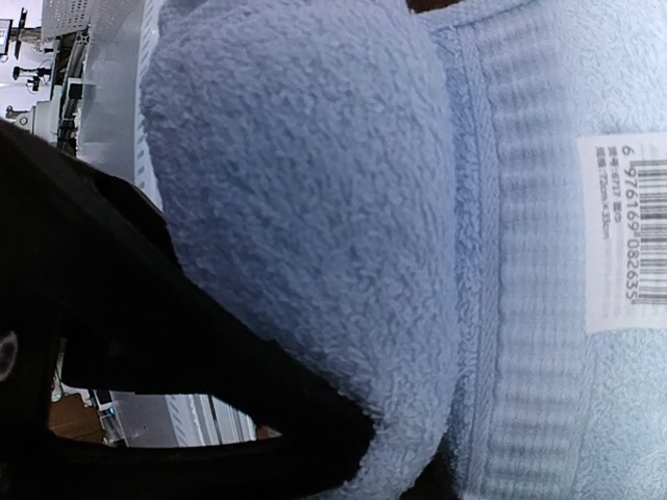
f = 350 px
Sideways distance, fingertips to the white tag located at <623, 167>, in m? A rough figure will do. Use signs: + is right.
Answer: +0.05
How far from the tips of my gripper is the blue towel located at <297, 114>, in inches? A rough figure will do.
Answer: 3
